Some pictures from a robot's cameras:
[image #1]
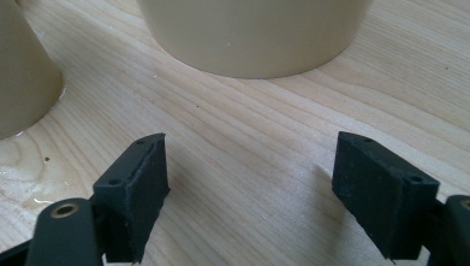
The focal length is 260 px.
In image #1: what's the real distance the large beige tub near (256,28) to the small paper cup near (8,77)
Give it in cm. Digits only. 10.1
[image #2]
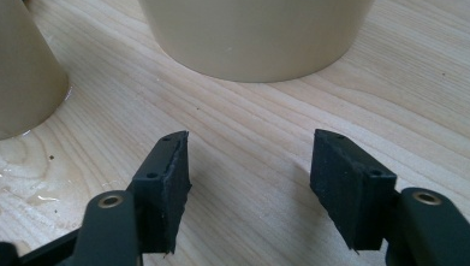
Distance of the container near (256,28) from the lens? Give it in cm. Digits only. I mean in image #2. 10.9
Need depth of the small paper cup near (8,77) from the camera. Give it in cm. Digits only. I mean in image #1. 10.0
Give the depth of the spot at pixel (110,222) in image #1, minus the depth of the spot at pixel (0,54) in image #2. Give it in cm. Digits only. -3.5
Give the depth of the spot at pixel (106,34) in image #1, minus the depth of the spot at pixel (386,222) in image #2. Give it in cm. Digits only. 8.2
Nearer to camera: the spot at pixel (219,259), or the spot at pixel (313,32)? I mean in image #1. spot at pixel (219,259)
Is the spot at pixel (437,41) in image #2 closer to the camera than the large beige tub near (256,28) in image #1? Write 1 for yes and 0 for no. 0
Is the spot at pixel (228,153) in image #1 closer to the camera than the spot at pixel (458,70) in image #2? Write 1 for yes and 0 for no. 1
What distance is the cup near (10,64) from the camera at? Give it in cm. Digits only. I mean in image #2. 10.1
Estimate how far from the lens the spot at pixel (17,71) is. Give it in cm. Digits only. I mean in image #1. 10.2
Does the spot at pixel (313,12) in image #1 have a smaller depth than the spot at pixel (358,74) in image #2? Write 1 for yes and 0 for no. 1
